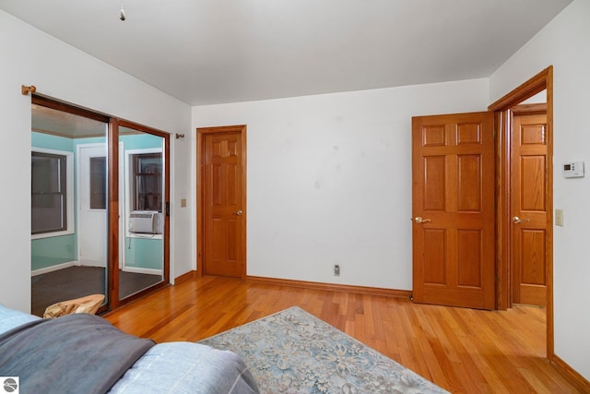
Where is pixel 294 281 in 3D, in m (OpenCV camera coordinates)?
(-0.01, 1.16, 3.62)

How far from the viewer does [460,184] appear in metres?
2.96

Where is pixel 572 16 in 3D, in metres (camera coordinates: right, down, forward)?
(1.91, -1.24, 1.81)

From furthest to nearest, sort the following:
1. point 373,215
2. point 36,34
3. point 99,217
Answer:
point 373,215, point 99,217, point 36,34

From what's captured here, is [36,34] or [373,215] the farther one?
[373,215]

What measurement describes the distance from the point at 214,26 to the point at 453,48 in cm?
210

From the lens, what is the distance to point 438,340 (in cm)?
229

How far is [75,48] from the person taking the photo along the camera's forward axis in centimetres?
239

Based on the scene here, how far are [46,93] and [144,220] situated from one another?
5.49 ft

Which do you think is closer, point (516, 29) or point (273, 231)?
point (516, 29)

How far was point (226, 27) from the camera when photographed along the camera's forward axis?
2.07m

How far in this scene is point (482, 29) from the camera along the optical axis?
212cm

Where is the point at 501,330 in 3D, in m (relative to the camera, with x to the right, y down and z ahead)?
(1.93, 1.25, 2.46)

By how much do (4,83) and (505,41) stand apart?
4015 millimetres

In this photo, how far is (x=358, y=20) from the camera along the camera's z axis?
202 cm

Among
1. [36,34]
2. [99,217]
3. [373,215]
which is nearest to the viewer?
[36,34]

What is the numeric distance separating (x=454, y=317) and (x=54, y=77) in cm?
434

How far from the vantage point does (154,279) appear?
351cm

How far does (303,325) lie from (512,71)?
3178mm

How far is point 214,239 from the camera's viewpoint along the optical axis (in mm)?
4066

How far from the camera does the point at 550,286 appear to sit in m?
2.02

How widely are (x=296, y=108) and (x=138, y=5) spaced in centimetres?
210

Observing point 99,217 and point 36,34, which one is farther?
point 99,217
